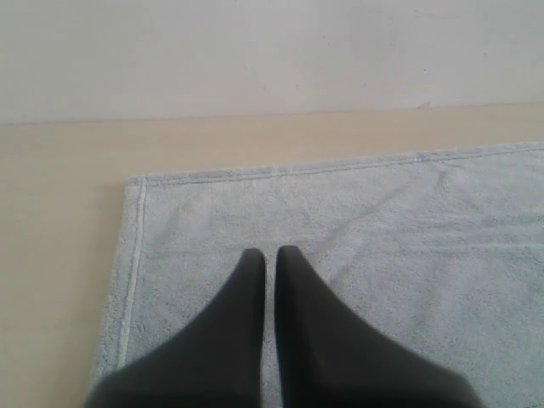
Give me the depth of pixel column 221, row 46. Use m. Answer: It's about 0.614 m away.
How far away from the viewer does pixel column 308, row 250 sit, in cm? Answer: Depth: 39.9 cm.
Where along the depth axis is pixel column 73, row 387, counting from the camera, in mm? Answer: It's roughly 285 mm from the lens.
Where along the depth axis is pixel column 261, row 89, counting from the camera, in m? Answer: The camera is 0.658 m from pixel column 261, row 89.
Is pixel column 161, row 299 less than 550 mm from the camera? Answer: yes
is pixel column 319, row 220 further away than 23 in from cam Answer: no
